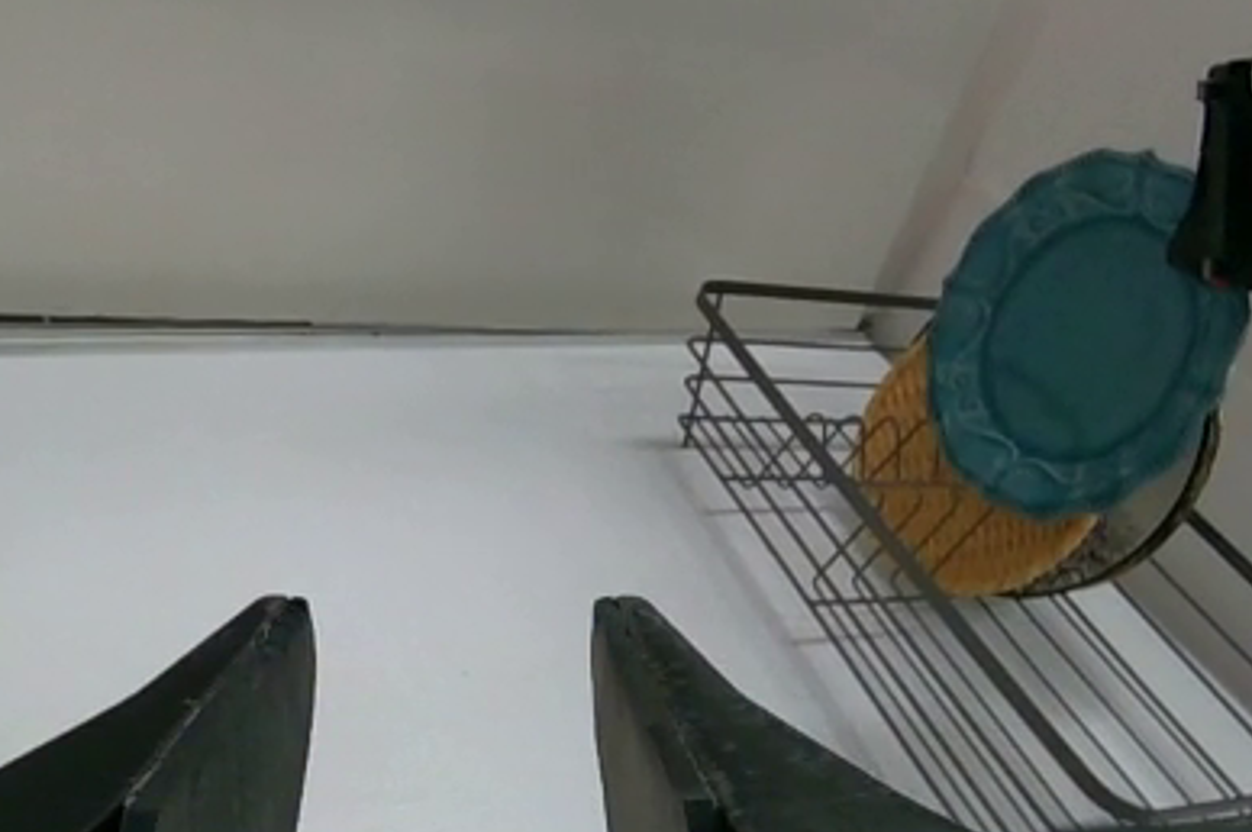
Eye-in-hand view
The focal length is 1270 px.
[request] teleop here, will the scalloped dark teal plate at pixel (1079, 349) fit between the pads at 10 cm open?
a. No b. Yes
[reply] a
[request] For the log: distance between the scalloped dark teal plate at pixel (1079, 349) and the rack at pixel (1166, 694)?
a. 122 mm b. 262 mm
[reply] b
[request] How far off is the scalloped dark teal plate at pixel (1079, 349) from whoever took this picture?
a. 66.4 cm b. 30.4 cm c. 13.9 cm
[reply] a
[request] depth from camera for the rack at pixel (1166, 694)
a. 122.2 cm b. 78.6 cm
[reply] b
